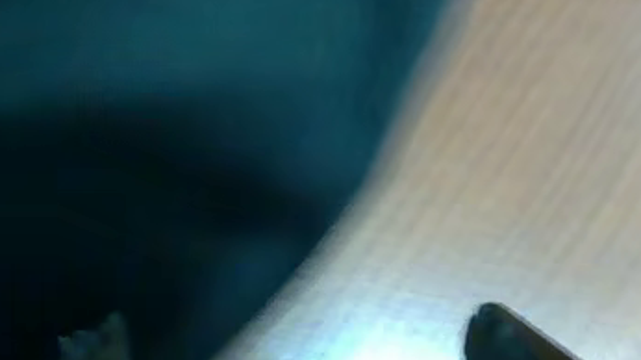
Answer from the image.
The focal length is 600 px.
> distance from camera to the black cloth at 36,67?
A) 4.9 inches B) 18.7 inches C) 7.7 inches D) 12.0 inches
A)
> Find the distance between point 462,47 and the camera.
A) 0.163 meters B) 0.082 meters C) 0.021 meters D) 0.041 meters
A)
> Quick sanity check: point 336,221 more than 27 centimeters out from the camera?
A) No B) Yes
A)
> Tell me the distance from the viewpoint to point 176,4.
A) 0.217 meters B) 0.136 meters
B)
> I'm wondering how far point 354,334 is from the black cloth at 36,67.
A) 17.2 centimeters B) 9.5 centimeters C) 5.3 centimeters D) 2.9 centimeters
B)
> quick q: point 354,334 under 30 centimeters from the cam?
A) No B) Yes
B)
